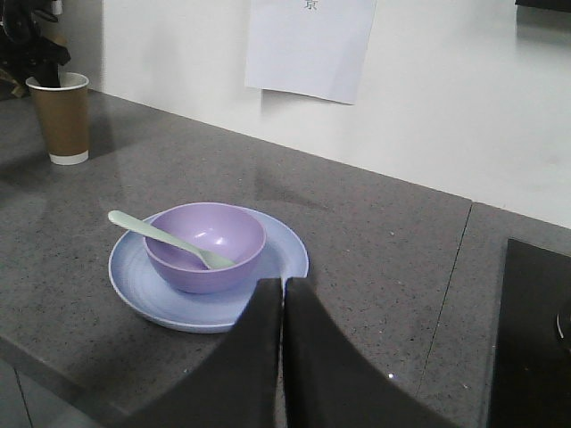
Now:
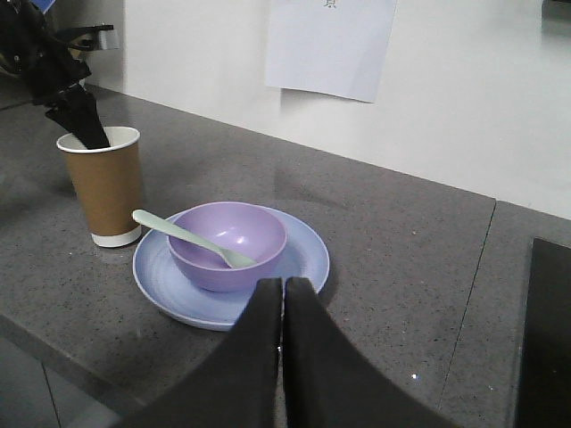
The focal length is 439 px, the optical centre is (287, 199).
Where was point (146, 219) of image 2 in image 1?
[123, 220]
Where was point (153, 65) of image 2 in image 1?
[132, 64]
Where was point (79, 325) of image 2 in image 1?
[53, 328]
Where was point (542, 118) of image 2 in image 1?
[517, 121]
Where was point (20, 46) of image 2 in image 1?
moved
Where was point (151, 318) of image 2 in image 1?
[127, 321]
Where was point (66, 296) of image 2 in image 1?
[39, 299]
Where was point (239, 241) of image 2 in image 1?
[218, 242]
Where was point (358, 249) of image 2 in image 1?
[337, 249]
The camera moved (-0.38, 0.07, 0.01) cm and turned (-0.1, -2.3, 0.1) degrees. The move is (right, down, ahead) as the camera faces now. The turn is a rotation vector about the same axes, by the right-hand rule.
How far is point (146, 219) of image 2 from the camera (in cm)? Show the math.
Match in image 1: (123, 220)
Lens distortion: small
Corrected for the turn = (123, 220) rotated by (0.1, 2.3, -0.1) degrees = (143, 219)
Parallax in x = 143 − 146 = -3 px, too small to triangulate
Depth by eye ≈ 47.2 cm
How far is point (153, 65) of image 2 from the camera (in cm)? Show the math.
Match in image 1: (132, 64)
Lens distortion: small
Corrected for the turn = (132, 64) rotated by (0.1, 2.3, -0.1) degrees = (151, 65)
Parallax in x = 151 − 153 = -2 px, too small to triangulate
Depth by eye ≈ 101.5 cm
